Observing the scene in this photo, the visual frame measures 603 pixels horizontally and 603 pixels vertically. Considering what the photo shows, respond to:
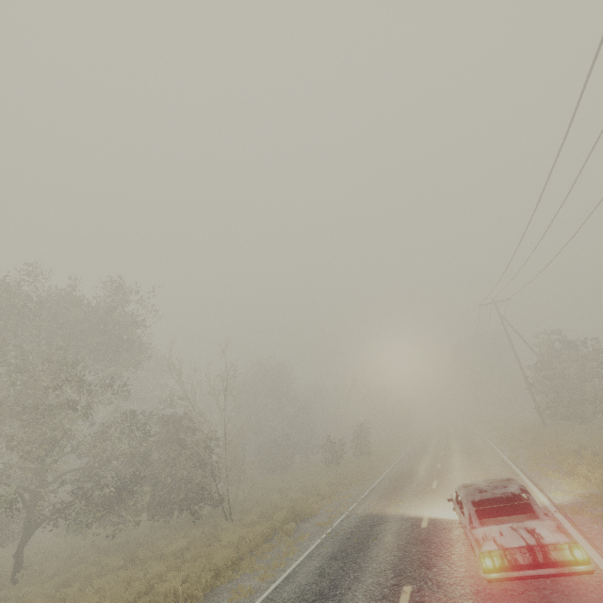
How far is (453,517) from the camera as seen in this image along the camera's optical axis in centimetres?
959

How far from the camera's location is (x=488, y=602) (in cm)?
533

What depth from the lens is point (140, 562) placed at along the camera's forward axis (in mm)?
12078

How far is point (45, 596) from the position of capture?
35.5ft

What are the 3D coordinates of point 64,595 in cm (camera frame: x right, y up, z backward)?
(-793, -985, -1009)

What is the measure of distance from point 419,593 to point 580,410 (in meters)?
25.1

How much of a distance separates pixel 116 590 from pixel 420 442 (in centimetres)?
3280

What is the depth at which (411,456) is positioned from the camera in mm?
25266

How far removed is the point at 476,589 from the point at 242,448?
28.8 meters

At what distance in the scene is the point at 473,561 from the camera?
22.3ft

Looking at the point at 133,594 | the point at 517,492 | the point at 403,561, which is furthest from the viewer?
the point at 133,594

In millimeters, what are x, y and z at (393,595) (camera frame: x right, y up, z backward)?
(1857, -5951, -6094)

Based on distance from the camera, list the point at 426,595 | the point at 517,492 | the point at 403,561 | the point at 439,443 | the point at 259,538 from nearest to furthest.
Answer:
the point at 426,595
the point at 517,492
the point at 403,561
the point at 259,538
the point at 439,443

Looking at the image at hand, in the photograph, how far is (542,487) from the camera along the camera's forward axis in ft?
37.4

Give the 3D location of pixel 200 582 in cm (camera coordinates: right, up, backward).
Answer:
(-304, -843, -904)

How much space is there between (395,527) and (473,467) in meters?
8.86

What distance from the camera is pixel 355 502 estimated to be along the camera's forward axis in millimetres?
14461

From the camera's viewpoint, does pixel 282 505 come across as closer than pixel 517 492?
No

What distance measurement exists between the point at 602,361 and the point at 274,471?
101 feet

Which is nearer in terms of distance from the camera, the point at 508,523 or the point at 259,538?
the point at 508,523

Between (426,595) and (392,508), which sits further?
(392,508)

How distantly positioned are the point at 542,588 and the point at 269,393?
34.3m
